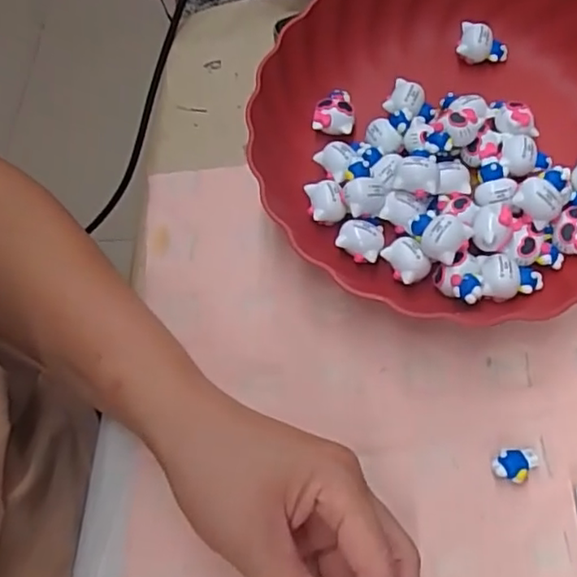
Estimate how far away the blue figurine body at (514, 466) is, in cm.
30.0
